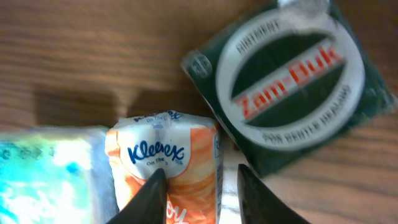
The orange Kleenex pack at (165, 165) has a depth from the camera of 0.092 m.
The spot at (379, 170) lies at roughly 0.103 m from the camera.
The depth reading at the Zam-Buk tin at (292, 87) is 0.080 m.
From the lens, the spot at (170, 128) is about 0.091 m away.
